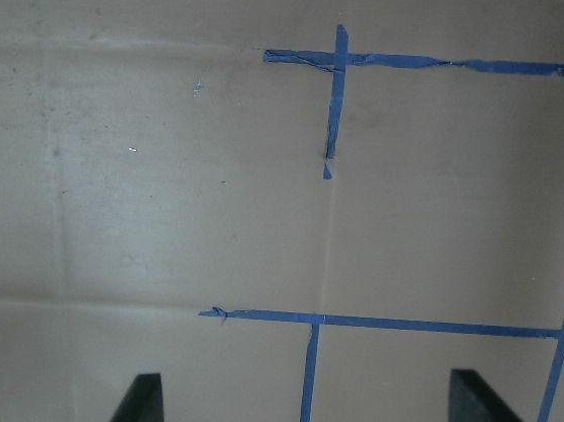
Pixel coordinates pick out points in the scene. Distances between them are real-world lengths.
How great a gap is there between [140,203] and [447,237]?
28.3 centimetres

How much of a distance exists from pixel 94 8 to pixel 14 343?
0.336 meters

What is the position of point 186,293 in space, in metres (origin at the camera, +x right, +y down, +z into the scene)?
(-0.092, 0.080, 0.455)

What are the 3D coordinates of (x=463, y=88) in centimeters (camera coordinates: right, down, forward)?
(15.2, -10.3, 40.1)

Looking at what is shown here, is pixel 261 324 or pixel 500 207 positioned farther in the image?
pixel 261 324

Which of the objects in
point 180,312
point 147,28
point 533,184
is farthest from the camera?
point 180,312

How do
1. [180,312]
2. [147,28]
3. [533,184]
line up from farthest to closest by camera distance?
1. [180,312]
2. [533,184]
3. [147,28]

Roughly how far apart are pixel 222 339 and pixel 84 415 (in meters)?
0.177

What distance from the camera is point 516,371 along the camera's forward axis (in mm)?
475

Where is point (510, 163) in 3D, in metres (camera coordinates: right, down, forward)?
(0.199, -0.041, 0.418)

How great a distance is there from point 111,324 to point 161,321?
0.050 m

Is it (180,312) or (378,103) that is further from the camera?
(180,312)

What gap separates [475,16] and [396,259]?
0.709 ft

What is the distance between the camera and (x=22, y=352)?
475 millimetres

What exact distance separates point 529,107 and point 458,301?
186 millimetres

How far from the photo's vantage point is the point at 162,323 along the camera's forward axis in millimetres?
464

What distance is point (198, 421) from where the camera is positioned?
1.626 feet

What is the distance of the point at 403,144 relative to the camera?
415mm

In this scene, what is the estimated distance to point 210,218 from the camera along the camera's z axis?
1.425ft

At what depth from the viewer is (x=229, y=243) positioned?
441mm

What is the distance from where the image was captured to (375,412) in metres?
0.490

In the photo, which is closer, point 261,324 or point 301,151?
point 301,151

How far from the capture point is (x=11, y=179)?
1.394 feet
